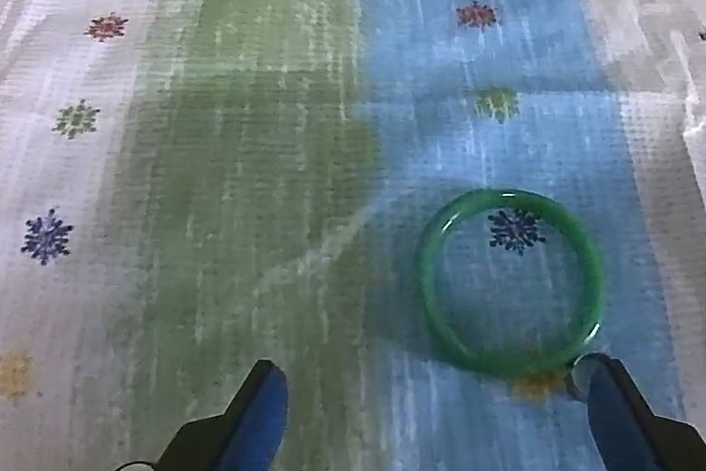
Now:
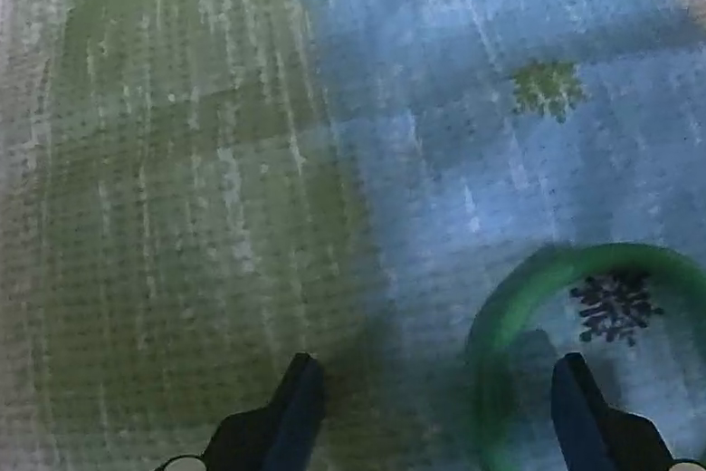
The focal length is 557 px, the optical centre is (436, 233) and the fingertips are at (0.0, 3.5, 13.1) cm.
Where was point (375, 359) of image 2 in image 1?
[368, 229]
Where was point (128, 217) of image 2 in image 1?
[233, 128]
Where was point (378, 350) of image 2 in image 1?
[370, 224]
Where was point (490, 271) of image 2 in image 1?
[443, 193]
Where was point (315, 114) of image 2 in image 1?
[357, 95]
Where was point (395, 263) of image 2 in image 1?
[390, 177]
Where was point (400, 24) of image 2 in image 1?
[418, 53]
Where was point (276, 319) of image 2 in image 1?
[312, 196]
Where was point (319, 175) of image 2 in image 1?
[354, 128]
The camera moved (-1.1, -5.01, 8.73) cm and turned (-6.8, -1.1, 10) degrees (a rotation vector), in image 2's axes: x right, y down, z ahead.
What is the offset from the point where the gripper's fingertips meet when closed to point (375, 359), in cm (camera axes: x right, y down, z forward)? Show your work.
In image 1: (368, 229)
Lens distortion: small
Without the rotation = (368, 229) rotated by (6.8, 1.1, -10) degrees = (373, 174)
Disparity in y = 174 - 359 = -185 px
Pixels from centre = 174 - 233 = -59 px
Depth = (focal length * move down - pixels from centre * move ahead) / disparity = (557 * (-5.01) - (-59) * 8.73) / (-185) = (-2790.57 - (-515.07)) / (-185) = -2275.5 / (-185) = 12.3 cm
Right of the camera = (x - centre x) * depth / focal length = (375 - 436) * 12.3 / 557 = -1.3 cm
Down from the camera = (y - centre y) * depth / focal length = (359 - 233) * 12.3 / 557 = 2.8 cm
Offset = (right, down, depth) - fingertips = (-1.3, 2.8, 12.3) - (0.0, 3.5, 13.1) = (-1.3, -0.7, -0.8) cm
Would the fingertips close on that exact spot? yes
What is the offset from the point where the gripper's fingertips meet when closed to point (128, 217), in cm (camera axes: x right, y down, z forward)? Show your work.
In image 1: (233, 128)
Lens distortion: large, but it mostly cancels out here
Without the rotation = (233, 128) rotated by (6.8, 1.1, -10) degrees = (219, 96)
Disparity in y = 96 - 217 = -121 px
Pixels from centre = 96 - 233 = -137 px
Depth = (focal length * move down - pixels from centre * move ahead) / disparity = (557 * (-5.01) - (-137) * 8.73) / (-121) = (-2790.57 - (-1196.01)) / (-121) = -1594.56 / (-121) = 13.2 cm
Right of the camera ~ -8.2 cm
Down from the camera ~ -0.4 cm
Offset = (right, down, depth) - fingertips = (-8.2, -0.4, 13.2) - (0.0, 3.5, 13.1) = (-8.2, -3.9, 0.1) cm
Would the fingertips close on that exact spot? no
